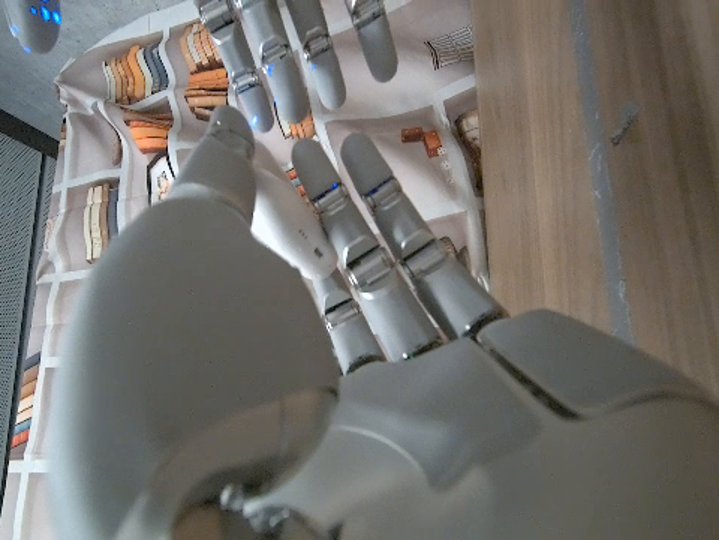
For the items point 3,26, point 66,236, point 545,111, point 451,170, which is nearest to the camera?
point 545,111

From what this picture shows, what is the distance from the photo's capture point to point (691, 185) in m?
0.174

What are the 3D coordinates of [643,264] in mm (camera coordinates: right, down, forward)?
(153, -2, 205)

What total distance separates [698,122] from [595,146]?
7.7cm

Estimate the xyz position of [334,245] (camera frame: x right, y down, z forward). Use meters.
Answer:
(-0.010, -0.009, 0.128)

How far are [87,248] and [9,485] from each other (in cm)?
42.0

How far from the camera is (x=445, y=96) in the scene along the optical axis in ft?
1.868

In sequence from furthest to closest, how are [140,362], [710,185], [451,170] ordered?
[451,170] > [710,185] > [140,362]

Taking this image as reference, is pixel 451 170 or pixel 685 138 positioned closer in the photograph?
pixel 685 138

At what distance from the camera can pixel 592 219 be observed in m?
0.249

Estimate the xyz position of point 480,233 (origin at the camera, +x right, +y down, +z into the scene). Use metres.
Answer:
(0.167, -0.048, 0.502)

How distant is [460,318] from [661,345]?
15.1 centimetres

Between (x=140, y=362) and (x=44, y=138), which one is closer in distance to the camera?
(x=140, y=362)

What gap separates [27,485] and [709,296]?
2.929ft

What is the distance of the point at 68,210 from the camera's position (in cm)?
63.2

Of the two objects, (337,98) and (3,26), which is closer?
(337,98)

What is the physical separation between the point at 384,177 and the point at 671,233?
0.152 metres

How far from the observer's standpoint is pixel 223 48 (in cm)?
17.2

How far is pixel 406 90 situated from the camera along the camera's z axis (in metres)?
0.579

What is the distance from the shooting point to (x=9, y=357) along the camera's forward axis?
1.039 metres

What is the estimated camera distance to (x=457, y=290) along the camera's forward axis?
11.2cm

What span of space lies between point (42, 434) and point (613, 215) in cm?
85.4

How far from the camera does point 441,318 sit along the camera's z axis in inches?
4.43
